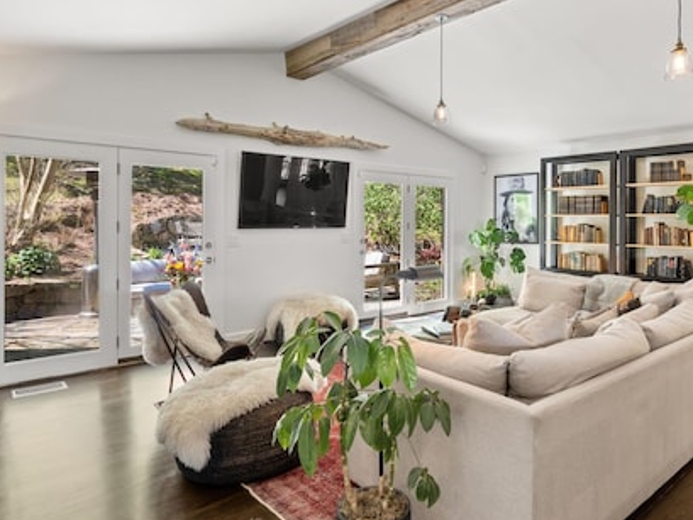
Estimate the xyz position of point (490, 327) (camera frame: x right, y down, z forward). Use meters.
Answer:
(0.68, 0.31, 2.28)

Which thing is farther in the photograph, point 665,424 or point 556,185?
point 556,185

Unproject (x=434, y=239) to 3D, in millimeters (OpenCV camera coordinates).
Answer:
(1322, -308, 7210)

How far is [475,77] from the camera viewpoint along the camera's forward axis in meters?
5.27

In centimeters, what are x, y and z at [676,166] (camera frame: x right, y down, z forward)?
(376, -106, 518)

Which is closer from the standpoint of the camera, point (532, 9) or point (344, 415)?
point (344, 415)

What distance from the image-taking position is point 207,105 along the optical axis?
17.0 feet

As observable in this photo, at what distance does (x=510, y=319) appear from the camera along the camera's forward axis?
183 inches

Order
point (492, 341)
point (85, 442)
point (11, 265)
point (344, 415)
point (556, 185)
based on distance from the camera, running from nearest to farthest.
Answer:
point (344, 415), point (492, 341), point (85, 442), point (11, 265), point (556, 185)

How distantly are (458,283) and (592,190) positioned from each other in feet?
7.83

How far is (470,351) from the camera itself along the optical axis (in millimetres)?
2181

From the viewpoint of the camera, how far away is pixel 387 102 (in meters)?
6.46

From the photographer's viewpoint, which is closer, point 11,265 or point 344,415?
point 344,415

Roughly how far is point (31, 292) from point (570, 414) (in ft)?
14.2

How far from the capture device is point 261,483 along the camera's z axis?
2.71 m

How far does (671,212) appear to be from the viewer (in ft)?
17.0

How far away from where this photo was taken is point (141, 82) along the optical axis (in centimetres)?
480

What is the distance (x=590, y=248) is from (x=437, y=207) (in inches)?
86.6

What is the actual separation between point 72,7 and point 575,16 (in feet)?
12.0

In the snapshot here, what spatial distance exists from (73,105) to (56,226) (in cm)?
103

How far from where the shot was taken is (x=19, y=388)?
14.4ft

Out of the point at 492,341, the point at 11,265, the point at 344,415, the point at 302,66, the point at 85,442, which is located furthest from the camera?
the point at 302,66

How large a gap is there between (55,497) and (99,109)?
3234 mm
